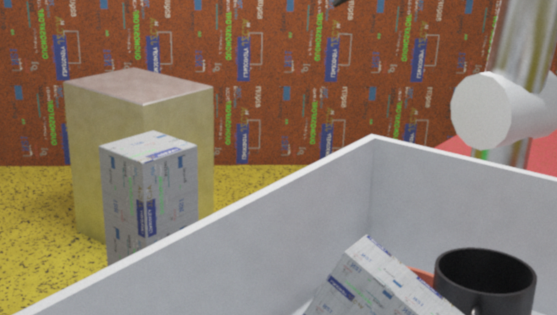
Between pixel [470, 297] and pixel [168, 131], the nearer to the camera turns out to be pixel [470, 297].
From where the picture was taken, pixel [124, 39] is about 9.0 ft away.
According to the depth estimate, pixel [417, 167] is 2.7 ft from the camera.
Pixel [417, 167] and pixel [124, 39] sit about 7.1 ft from each other.
